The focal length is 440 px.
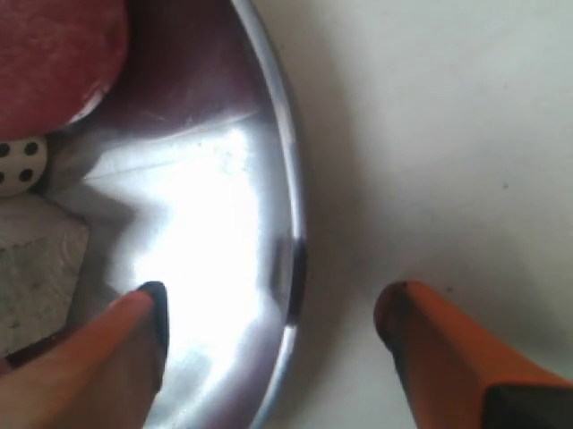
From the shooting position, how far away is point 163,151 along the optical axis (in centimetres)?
14.9

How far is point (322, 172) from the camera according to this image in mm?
136

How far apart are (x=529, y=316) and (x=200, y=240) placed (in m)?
0.10

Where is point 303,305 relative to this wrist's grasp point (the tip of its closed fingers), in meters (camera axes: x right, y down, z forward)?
(0.006, 0.004, 0.024)

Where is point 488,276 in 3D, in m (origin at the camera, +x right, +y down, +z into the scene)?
(0.055, 0.022, 0.121)

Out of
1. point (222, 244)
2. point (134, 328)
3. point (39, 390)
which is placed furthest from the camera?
point (222, 244)

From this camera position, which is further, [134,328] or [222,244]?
[222,244]

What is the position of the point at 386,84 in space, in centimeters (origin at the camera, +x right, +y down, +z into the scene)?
(2.9, -3.2, 12.6)

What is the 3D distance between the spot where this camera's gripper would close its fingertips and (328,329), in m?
0.03

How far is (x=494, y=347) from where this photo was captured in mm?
85

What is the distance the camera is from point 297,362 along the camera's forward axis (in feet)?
0.48

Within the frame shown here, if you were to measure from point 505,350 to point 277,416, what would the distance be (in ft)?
0.31

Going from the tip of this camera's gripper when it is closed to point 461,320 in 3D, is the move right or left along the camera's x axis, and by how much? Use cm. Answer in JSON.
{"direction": "right", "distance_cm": 3.8}

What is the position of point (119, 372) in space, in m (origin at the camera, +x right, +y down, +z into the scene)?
(-0.033, 0.035, 0.088)

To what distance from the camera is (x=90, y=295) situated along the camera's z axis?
16.7 cm

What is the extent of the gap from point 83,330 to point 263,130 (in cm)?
7.3

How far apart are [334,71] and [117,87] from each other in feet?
0.24

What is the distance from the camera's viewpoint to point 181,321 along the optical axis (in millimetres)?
155

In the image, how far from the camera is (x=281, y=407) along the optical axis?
15.2cm

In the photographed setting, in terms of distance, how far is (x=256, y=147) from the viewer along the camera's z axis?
0.14m

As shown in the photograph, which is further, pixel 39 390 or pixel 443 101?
pixel 443 101

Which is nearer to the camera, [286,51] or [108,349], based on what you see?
[108,349]

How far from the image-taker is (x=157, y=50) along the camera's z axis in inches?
5.63

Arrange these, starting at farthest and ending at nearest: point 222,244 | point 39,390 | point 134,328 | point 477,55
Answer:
point 222,244 > point 477,55 > point 134,328 > point 39,390

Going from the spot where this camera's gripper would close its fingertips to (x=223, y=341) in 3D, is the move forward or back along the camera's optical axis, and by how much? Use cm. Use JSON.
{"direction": "forward", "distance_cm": 2.8}

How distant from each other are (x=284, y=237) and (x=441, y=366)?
5.9 cm
